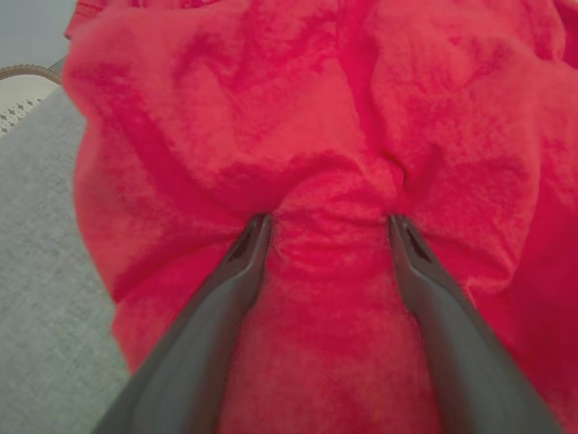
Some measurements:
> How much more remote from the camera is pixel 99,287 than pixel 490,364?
Roughly 4.1 cm farther from the camera.
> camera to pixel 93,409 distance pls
Maybe 8.4 cm.
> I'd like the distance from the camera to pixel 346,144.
9.8 cm.
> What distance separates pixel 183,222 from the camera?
Approximately 9.9 cm.
